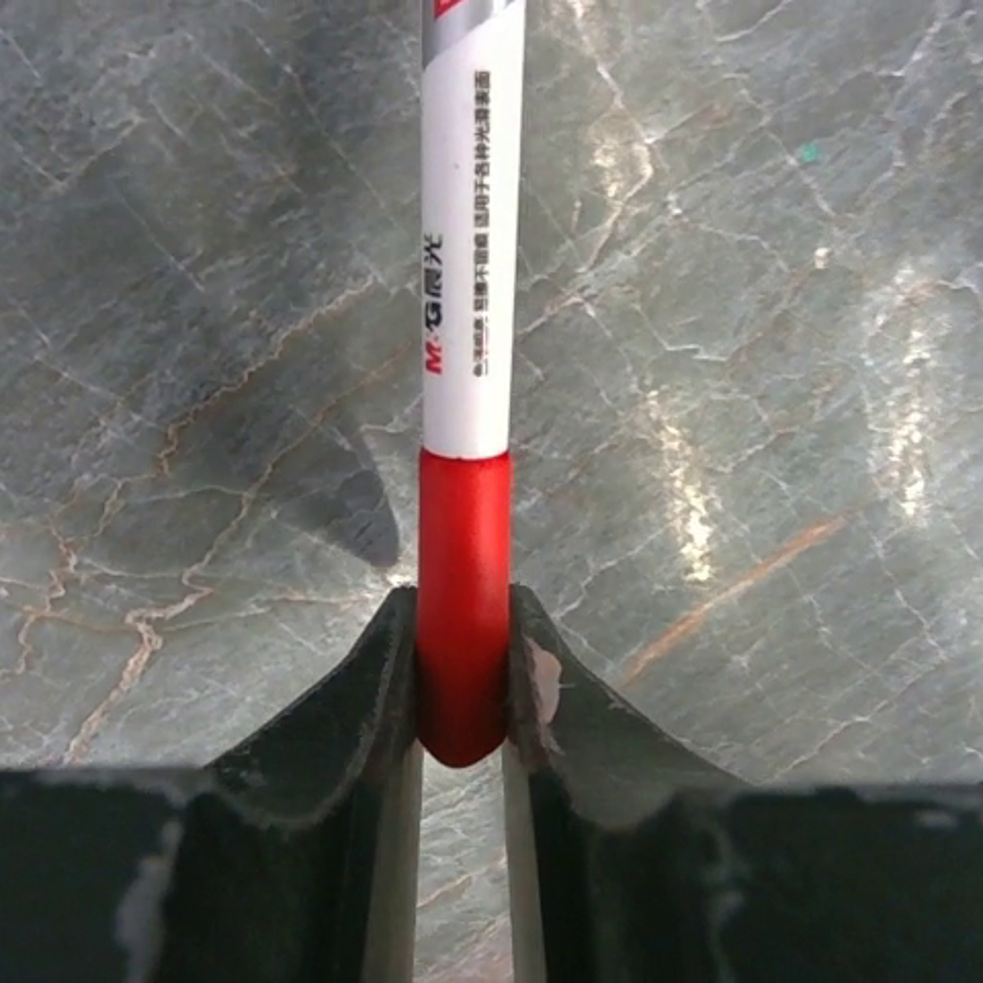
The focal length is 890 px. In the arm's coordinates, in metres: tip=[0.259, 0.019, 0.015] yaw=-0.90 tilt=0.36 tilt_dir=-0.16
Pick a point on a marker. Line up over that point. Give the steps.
Marker: pixel (457, 674)
Going straight down, the gripper lands at: (446, 565)
Gap right in the image ≈ -0.009 m
Gap up in the image ≈ 0.015 m (measured parallel to the ground, though from here the point appears below the landing spot)
Image right, in the arm's axes = (cos(yaw), sin(yaw)) = (cos(-0.90), sin(-0.90)) = (0.622, -0.783)
Image up, in the arm's axes = (-sin(yaw), cos(yaw)) = (0.783, 0.622)
Move = gap right * image right + gap up * image up = -0.009 * (0.622, -0.783) + 0.015 * (0.783, 0.622) = (0.006, 0.016) m
Goal = tip + move = (0.259, 0.019) + (0.006, 0.016) = (0.265, 0.035) m
Distance to move = sqrt(0.006^2 + 0.016^2) = 0.017 m
Already lined up (within 0.02 m)? 0.017 < 0.02, so yes
